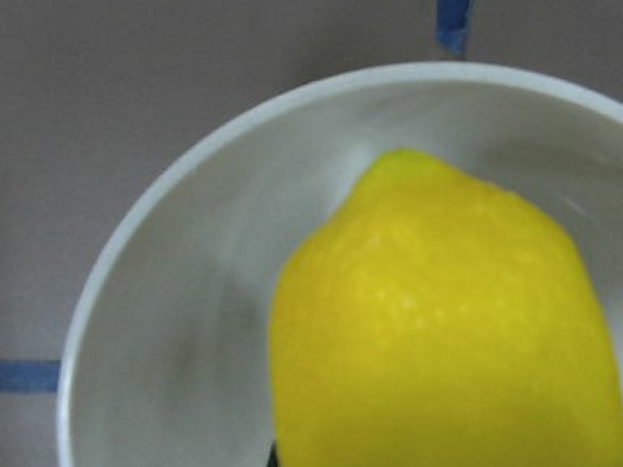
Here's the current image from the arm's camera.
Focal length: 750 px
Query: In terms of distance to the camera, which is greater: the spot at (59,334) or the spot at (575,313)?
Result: the spot at (59,334)
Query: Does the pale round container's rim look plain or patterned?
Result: Plain, no pattern
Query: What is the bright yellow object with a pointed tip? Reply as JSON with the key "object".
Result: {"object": "lemon"}
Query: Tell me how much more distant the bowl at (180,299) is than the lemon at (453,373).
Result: 6.1 centimeters
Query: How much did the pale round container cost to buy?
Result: The photo doesn't show what the container cost.
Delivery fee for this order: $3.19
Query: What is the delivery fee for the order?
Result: The delivery fee is $3.19.
